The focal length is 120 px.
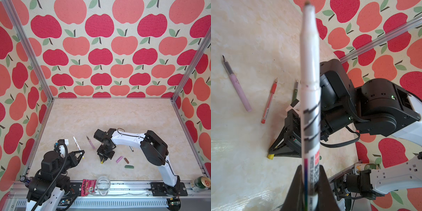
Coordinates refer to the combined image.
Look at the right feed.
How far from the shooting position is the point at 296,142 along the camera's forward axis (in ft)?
0.728

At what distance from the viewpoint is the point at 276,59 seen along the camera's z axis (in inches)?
14.65

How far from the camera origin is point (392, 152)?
0.730 meters

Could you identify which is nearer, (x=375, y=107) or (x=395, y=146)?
(x=375, y=107)

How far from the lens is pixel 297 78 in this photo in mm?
440

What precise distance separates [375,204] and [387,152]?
0.305 metres

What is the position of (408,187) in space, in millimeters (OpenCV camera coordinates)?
(267, 224, 368)

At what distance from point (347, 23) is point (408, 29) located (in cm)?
40.2

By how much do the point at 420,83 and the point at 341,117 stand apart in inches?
29.56

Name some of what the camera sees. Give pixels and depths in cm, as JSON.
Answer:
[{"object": "white pen", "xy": [310, 82], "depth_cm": 5.3}]

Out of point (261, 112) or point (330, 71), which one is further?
point (261, 112)

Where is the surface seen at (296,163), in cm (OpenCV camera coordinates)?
(-6.0, 15.6, 34.3)

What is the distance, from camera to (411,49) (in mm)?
764

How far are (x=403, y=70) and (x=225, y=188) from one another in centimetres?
96.5

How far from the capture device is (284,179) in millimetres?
299

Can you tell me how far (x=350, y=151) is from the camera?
698 millimetres

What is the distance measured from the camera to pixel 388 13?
0.713m

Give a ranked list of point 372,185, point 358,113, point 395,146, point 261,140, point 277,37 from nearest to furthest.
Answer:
1. point 358,113
2. point 261,140
3. point 277,37
4. point 372,185
5. point 395,146
